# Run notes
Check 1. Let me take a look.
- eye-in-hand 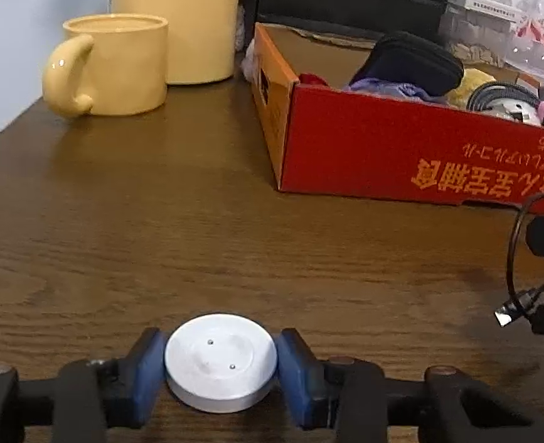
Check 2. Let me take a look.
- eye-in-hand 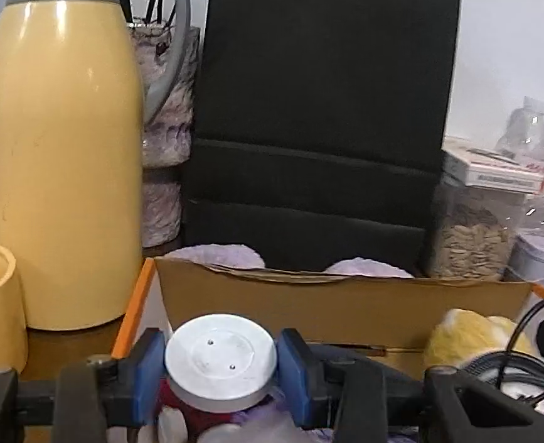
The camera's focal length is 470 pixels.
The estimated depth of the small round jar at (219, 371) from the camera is 14 centimeters.
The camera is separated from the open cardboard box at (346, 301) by 35 centimeters.
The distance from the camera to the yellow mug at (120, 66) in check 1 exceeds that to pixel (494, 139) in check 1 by 7 centimeters.
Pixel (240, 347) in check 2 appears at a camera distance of 15 centimeters.
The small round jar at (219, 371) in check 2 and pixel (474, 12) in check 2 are 55 centimeters apart.
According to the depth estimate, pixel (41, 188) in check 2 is 29 centimeters from the camera.
